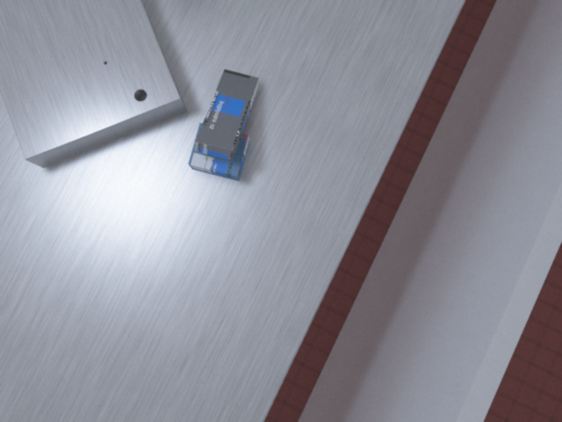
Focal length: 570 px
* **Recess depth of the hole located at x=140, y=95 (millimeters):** 22mm
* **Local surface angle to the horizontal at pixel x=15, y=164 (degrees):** 0 deg
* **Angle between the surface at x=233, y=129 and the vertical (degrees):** 65 deg
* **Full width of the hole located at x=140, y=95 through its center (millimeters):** 15mm
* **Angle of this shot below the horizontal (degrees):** 83 deg
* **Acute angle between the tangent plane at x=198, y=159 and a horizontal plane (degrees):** 0 deg
